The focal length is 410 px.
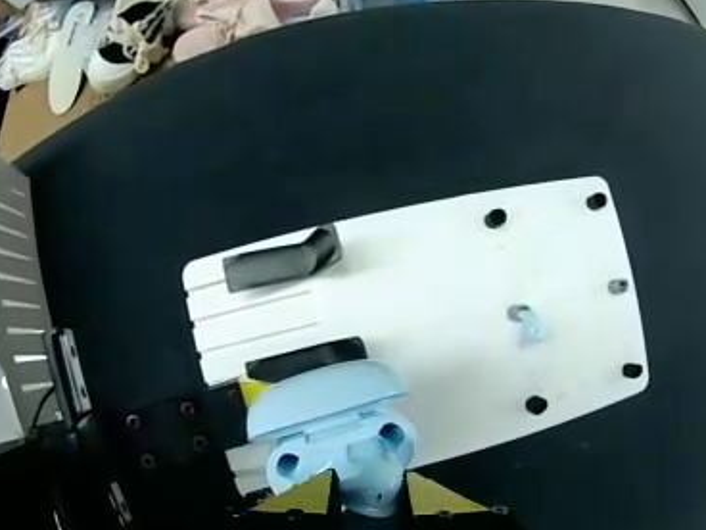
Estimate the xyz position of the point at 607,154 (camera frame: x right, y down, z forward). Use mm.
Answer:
(192, -92, 260)

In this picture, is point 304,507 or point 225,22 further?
point 225,22

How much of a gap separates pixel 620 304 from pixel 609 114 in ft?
0.51

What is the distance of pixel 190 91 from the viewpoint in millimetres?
277

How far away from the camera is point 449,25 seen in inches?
10.98

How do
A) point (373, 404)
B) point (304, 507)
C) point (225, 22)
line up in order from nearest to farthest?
point (304, 507) < point (373, 404) < point (225, 22)

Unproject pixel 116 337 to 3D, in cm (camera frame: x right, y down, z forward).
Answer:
(-17.0, 4.6, 25.1)

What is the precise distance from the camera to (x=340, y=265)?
0.24 metres

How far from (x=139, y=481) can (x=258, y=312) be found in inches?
5.47

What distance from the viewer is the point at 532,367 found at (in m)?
0.23

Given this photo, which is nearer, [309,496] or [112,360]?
[309,496]

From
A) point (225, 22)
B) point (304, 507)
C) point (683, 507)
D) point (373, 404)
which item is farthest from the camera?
point (225, 22)

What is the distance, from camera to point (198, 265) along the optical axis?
0.812 ft

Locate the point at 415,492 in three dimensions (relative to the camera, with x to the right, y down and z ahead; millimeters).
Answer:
(16, 58, 91)

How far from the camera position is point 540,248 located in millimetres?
242

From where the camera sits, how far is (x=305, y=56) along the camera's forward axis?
0.909 feet

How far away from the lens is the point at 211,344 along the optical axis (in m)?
0.24

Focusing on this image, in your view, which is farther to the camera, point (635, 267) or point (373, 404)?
point (635, 267)

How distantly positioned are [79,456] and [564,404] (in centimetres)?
26.6

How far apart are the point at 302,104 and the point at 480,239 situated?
6.02 inches

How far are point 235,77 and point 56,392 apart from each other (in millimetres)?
250

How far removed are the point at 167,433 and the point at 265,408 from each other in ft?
0.14

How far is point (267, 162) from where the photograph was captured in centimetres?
26.4
